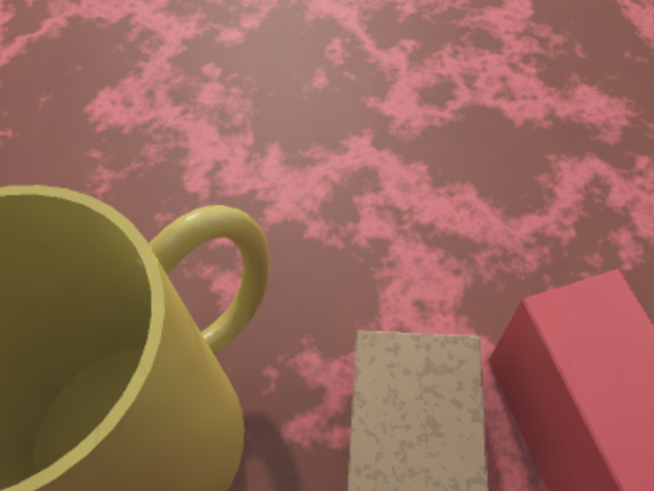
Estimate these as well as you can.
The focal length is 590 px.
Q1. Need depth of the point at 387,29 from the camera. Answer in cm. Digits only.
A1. 35.7

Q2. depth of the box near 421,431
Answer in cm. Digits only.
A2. 19.9

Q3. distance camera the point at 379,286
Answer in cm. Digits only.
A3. 26.6

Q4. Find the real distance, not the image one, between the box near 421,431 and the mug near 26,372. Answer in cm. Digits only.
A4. 14.6

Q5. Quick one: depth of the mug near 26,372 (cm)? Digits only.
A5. 22.0

